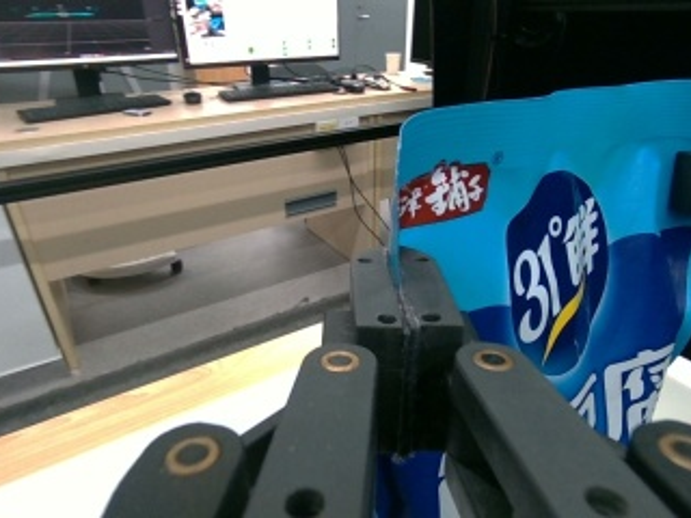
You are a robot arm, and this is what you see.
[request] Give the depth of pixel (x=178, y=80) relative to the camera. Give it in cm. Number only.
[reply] 207.6
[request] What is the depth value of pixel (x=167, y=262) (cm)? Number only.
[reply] 197.9
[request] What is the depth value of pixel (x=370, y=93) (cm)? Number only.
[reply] 169.3
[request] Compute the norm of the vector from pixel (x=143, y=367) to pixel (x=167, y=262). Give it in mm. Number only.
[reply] 594
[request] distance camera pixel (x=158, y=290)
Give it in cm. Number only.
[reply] 191.4
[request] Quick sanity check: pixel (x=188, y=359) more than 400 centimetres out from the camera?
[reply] Nope
